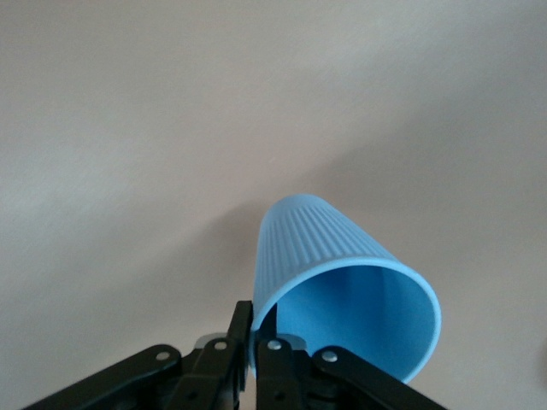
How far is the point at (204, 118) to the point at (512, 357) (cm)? around 44.7 centimetres
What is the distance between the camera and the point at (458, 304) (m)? around 0.370 metres
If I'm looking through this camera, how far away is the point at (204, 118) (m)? around 0.292 metres
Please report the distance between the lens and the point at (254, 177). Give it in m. around 0.310 metres
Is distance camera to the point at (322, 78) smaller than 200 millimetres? no
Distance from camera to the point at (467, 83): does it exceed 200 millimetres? yes
